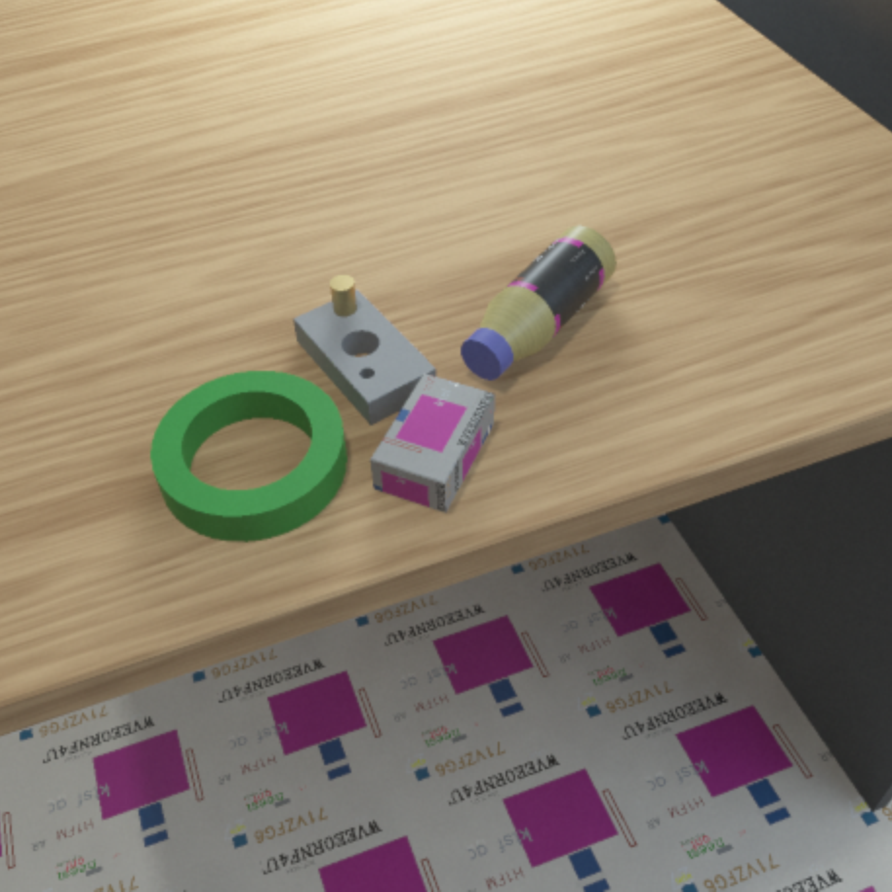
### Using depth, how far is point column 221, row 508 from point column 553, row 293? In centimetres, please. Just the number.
24.3

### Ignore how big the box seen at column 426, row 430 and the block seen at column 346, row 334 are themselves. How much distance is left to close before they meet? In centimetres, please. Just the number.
0.4

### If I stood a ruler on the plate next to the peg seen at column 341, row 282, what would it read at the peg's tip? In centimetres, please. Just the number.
2.2

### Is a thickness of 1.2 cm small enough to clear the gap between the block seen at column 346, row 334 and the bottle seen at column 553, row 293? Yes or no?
Yes.

